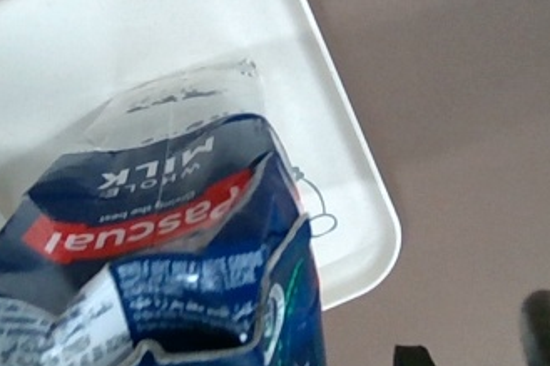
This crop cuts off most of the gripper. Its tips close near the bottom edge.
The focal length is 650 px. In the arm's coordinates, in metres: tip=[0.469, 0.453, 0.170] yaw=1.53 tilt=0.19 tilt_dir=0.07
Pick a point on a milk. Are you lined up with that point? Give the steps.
Milk: at (168, 296)
Spot straight below the gripper: (212, 139)
Offset right in the picture ~ -0.004 m
Offset up in the picture ~ 0.044 m, after correcting for the viewing angle (in raw pixels, the point is below the landing spot)
Picture right, in the arm's axes = (cos(yaw), sin(yaw)) = (cos(1.53), sin(1.53)) = (0.041, 0.999)
Picture up, in the arm's axes = (-sin(yaw), cos(yaw)) = (-0.999, 0.041)
Move = offset right * picture right + offset up * picture up = -0.004 * (0.041, 0.999) + 0.044 * (-0.999, 0.041) = (-0.044, -0.002) m
Target = tip + move = (0.469, 0.453) + (-0.044, -0.002) = (0.425, 0.451) m
Length of the move = sqrt((-0.044)**2 + (-0.002)**2) = 0.044 m
Lined up (within 0.02 m)? 0.044 >= 0.02, so no
